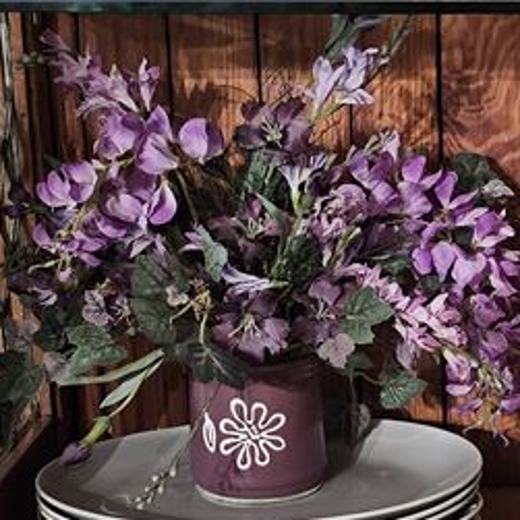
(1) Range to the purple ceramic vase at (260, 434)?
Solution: Approximately 1.65 meters
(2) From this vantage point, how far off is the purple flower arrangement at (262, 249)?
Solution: Approximately 1.61 meters
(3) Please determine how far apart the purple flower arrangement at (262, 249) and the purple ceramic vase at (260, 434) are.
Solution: Approximately 0.12 meters
